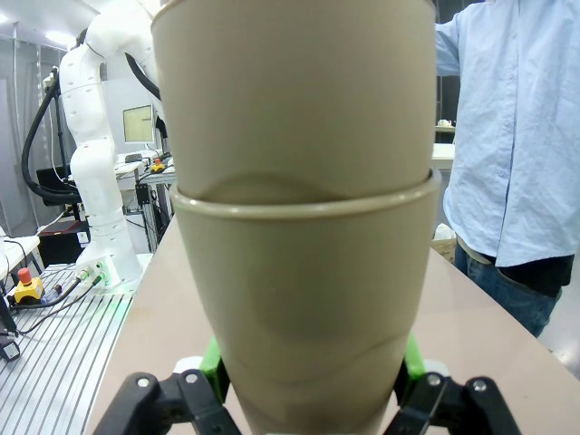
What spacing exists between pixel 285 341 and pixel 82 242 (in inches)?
92.15

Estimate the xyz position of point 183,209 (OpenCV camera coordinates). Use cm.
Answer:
(-2.4, -0.4, 7.1)

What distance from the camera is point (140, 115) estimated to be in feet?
9.083

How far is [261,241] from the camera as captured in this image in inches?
2.51

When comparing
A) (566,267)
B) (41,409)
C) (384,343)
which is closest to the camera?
(384,343)

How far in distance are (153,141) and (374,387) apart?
3.211 meters

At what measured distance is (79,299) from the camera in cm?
73.7

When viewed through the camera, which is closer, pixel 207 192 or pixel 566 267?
pixel 207 192

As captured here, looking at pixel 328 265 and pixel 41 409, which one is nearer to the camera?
pixel 328 265

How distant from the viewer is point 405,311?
81 mm

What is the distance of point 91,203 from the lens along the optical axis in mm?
722

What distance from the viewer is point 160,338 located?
43.2 cm

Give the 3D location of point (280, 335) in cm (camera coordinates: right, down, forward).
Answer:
(-0.2, 2.6, 7.5)

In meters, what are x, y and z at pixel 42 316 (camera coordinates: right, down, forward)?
(-0.654, 0.236, 0.661)

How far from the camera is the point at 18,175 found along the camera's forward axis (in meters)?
3.067

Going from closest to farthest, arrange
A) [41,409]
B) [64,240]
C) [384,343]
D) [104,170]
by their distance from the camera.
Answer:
1. [384,343]
2. [41,409]
3. [104,170]
4. [64,240]

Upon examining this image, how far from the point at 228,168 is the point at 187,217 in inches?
0.69

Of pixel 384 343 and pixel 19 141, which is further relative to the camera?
pixel 19 141

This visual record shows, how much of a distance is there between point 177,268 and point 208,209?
0.610 metres

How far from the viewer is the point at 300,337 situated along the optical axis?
0.074 meters

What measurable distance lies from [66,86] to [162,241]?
458mm

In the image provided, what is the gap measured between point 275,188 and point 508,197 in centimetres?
61.7

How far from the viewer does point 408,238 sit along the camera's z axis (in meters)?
0.069
